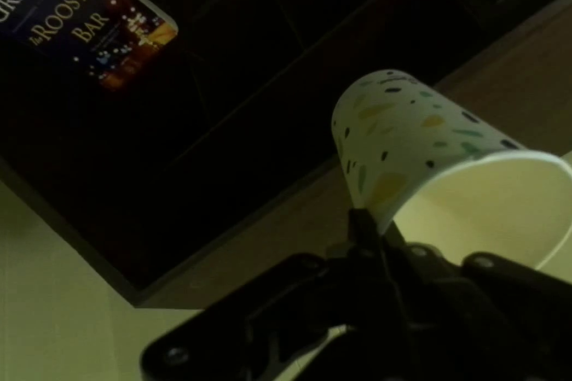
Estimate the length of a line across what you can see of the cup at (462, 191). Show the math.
Actual size ≈ 12.6 cm
Opposite edges: (332, 119), (560, 245)
Size in pixels = sqrt((560 - 332)^2 + (245 - 119)^2) = 260 px
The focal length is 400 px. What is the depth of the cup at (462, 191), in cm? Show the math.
Distance from the camera = focal length * actual size / size in pixels = 400 * 12.6 / 260 = 19.4 cm
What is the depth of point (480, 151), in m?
0.145
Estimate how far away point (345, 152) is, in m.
0.203
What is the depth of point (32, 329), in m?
0.689
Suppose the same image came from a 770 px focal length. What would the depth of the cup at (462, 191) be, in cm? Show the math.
Distance from the camera = focal length * actual size / size in pixels = 770 * 12.6 / 260 = 37.3 cm
